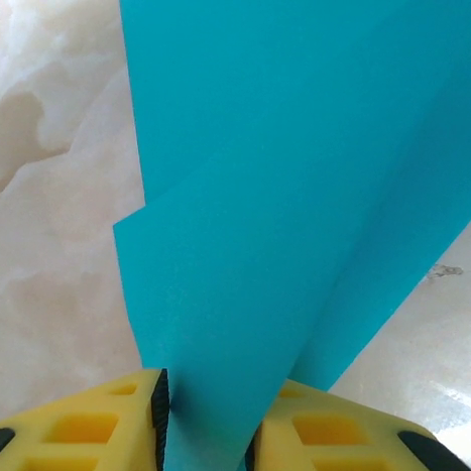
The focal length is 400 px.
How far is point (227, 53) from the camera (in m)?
0.108
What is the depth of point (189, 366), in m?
0.092
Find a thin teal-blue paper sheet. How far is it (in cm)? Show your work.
Position in the image: (285, 85)
Edge pixels: (117, 242), (450, 242)
Size in the image = 450 - 117 = 333 px
Physical size ≈ 8.7 cm
Depth = focal length × physical size / size in the image = 400 × 8.7 / 333 = 10.5 cm
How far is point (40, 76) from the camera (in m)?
0.124
